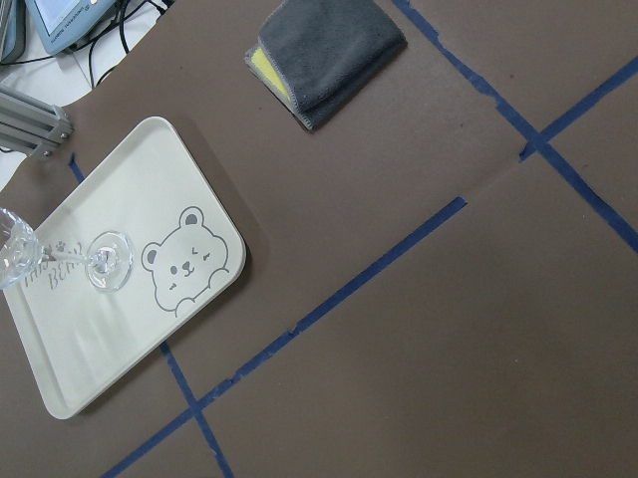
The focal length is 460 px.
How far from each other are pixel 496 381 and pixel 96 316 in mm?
425

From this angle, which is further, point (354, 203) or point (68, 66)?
point (68, 66)

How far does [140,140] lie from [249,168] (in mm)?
154

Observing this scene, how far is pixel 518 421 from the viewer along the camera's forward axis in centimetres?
34.2

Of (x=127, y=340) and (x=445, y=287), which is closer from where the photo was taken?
(x=445, y=287)

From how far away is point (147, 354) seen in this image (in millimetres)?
475

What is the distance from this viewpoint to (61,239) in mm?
561

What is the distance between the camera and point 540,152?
0.363 m

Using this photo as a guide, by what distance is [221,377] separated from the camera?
0.447m

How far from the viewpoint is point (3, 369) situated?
57.3cm

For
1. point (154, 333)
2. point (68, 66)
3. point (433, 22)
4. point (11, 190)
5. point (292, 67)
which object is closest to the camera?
point (433, 22)

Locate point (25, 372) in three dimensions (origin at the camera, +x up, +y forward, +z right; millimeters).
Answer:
(-165, 557, -358)

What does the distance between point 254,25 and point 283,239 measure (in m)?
0.238

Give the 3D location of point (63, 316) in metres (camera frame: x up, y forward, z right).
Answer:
(-0.093, 0.542, -0.303)

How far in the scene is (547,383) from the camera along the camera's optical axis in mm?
338

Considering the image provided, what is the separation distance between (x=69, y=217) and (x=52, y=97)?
0.336 m

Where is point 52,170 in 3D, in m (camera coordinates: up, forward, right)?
(0.085, 0.585, -0.341)

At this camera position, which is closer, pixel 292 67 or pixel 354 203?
pixel 354 203

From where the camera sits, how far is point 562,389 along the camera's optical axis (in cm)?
33.4

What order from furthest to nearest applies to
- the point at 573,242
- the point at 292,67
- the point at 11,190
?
the point at 11,190, the point at 292,67, the point at 573,242

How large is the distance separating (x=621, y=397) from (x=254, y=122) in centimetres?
39.3

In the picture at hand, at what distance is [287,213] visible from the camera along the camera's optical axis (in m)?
0.445

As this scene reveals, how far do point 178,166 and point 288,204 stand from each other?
0.475 ft
